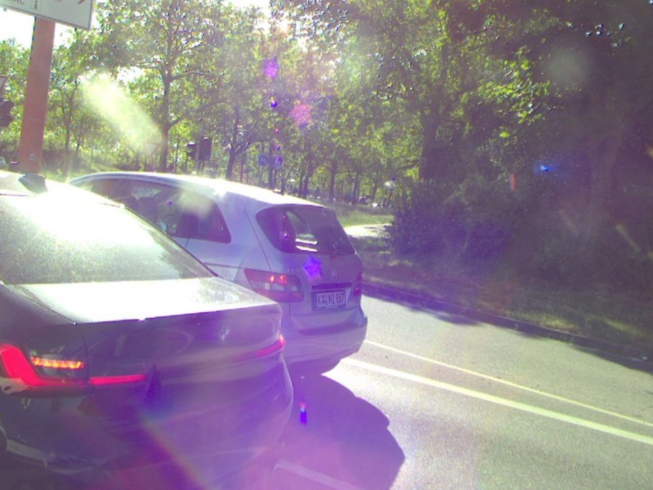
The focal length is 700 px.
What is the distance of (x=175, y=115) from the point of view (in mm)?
34839

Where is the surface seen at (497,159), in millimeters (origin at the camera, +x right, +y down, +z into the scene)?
(4719, -2312, 19758)

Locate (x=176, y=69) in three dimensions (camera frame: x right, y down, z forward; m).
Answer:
(-8.03, -9.02, 36.68)

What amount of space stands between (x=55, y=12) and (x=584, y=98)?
10240 mm

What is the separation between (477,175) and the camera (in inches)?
793

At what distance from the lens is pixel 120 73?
33.1 meters

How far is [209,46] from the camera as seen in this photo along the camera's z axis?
32133mm

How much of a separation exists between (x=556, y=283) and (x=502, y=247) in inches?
76.0

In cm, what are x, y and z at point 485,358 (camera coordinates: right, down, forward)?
(188, 130, 867)

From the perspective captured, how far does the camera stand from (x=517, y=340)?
10595 millimetres

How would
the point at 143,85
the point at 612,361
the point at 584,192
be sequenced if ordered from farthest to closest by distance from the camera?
the point at 143,85 → the point at 584,192 → the point at 612,361

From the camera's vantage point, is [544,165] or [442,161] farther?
[442,161]

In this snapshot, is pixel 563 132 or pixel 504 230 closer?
pixel 563 132

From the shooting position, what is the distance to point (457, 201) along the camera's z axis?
1696 cm

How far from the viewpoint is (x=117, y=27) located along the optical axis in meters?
33.1

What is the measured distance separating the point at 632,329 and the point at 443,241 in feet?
19.0

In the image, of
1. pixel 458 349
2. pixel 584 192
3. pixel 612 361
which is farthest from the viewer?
pixel 584 192

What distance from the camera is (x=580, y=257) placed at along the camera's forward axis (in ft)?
47.1

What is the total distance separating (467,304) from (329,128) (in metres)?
19.0

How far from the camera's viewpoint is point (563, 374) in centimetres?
844

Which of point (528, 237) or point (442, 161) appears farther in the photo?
point (442, 161)

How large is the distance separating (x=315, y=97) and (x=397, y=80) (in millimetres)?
3834

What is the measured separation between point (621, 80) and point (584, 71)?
65 centimetres
